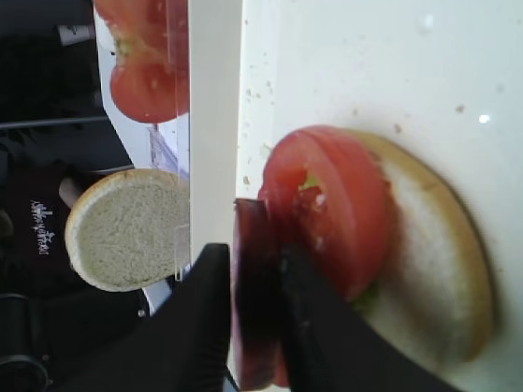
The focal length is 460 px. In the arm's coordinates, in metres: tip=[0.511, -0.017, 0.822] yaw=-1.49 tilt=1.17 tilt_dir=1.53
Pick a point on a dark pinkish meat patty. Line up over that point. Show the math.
Dark pinkish meat patty: pixel (255, 317)
Where the gripper would land: (401, 247)
Error right in the picture ≈ 0.013 m, ignoring height (the point only appears left of the landing spot because of the viewpoint)
Error up in the picture ≈ -0.001 m
Picture right, in the arm's axes = (cos(yaw), sin(yaw)) = (cos(-1.49), sin(-1.49)) = (0.081, -0.997)
Picture up, in the arm's axes = (-sin(yaw), cos(yaw)) = (0.997, 0.081)
Move = error right × picture right + error up × picture up = 0.013 × (0.081, -0.997) + (-0.001) × (0.997, 0.081) = (0.000, -0.013) m
Target = tip + move = (0.511, -0.017) + (0.000, -0.013) = (0.511, -0.030) m
Distance to move = √(0.000² + (-0.013)²) = 0.013 m
Already lined up (within 0.02 m)? 0.013 < 0.02, so yes
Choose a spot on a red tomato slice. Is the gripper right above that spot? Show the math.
Red tomato slice: pixel (338, 205)
Where the gripper would land: (401, 247)
Error right in the picture ≈ 0.005 m, ignoring height (the point only appears left of the landing spot because of the viewpoint)
Error up in the picture ≈ 0.020 m
Picture right, in the arm's axes = (cos(yaw), sin(yaw)) = (cos(-1.49), sin(-1.49)) = (0.081, -0.997)
Picture up, in the arm's axes = (-sin(yaw), cos(yaw)) = (0.997, 0.081)
Move = error right × picture right + error up × picture up = 0.005 × (0.081, -0.997) + 0.020 × (0.997, 0.081) = (0.020, -0.003) m
Target = tip + move = (0.511, -0.017) + (0.020, -0.003) = (0.531, -0.020) m
Distance to move = √(0.020² + (-0.003)²) = 0.02022 m
Lined up (within 0.02 m)? 0.02022 ≥ 0.02, so no
